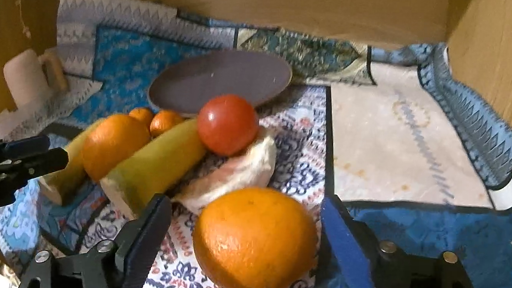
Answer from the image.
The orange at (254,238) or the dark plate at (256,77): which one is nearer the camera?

The orange is closer to the camera.

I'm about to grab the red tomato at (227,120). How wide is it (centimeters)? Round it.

Roughly 5 centimeters.

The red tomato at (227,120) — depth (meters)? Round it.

I'd say 0.17 meters.

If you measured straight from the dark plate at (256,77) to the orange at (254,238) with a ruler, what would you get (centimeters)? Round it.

The distance is about 27 centimeters.

